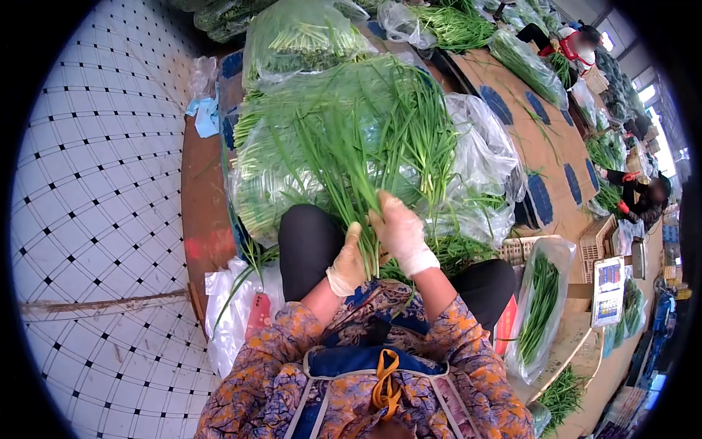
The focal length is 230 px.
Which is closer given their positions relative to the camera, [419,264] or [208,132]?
[419,264]

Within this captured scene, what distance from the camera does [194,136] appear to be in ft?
2.80

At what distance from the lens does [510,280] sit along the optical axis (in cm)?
44.5

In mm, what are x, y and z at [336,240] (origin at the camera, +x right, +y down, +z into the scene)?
(-37, 16, 469)

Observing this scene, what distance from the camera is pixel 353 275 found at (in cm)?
41.3

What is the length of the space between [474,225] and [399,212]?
1.422 ft

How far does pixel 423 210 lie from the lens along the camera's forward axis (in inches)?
22.61

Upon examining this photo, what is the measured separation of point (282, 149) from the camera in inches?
19.17

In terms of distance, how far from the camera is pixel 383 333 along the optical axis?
38.3 cm

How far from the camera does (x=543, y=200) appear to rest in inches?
28.89

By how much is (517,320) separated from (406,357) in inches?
18.12

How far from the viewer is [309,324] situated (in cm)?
35.7

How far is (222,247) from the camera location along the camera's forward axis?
0.82 meters

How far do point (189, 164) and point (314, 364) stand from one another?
1.10m

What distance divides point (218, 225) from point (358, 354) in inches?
33.43

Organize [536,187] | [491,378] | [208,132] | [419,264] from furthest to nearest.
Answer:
[208,132]
[536,187]
[419,264]
[491,378]

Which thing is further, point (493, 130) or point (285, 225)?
point (493, 130)

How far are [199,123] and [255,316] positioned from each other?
96.2 centimetres

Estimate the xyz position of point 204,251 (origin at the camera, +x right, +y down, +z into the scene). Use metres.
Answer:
(-0.629, 0.077, 0.795)

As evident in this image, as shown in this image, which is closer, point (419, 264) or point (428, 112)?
point (419, 264)

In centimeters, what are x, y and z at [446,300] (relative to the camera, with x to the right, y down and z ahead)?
(14.2, 10.5, 31.9)

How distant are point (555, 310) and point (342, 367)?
620 mm

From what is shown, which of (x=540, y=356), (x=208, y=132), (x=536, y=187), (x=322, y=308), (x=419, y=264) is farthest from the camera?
(x=208, y=132)
